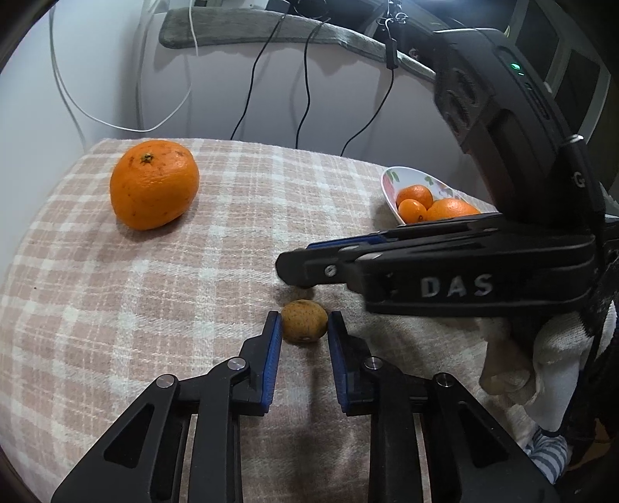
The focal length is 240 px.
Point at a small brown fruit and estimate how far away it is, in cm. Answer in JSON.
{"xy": [304, 318], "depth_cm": 12.1}
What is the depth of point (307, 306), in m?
0.126
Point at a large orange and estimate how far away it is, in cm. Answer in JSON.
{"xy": [155, 178], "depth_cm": 12.4}
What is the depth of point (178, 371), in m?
0.101
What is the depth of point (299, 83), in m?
0.355
